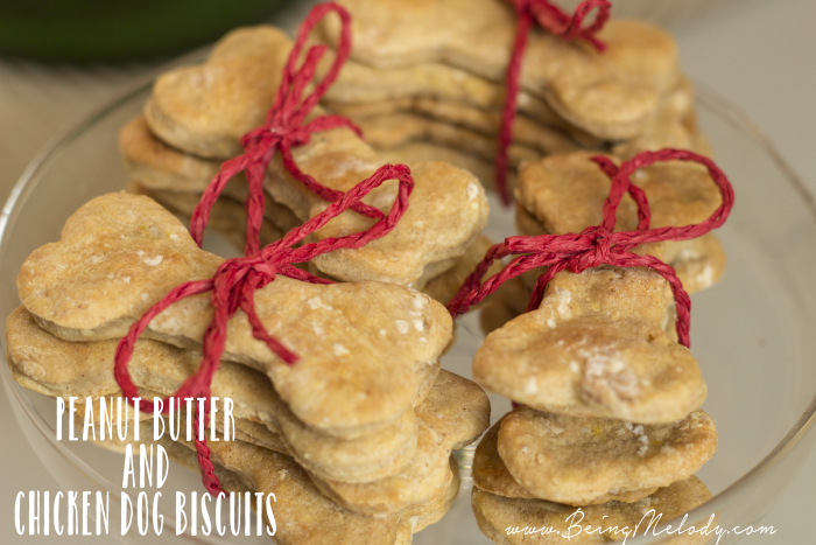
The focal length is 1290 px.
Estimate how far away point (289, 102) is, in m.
0.284
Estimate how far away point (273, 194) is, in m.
0.283
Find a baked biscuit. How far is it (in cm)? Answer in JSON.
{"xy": [297, 313], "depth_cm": 23.9}
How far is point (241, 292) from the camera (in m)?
0.238
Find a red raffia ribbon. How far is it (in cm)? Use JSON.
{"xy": [244, 288], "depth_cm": 23.7}
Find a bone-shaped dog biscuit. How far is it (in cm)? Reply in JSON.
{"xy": [280, 430], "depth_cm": 23.8}
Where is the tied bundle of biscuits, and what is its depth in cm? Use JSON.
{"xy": [329, 155], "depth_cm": 27.8}
